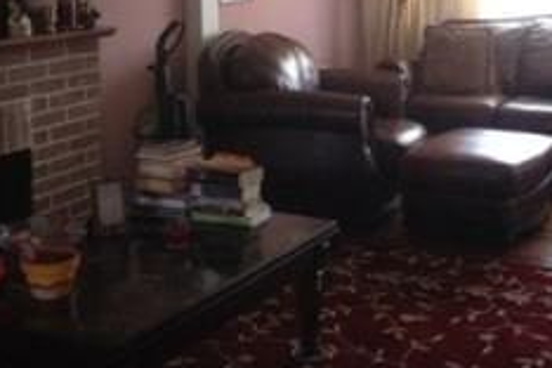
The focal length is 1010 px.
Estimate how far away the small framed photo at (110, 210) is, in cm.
321.5
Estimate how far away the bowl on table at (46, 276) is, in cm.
265.0
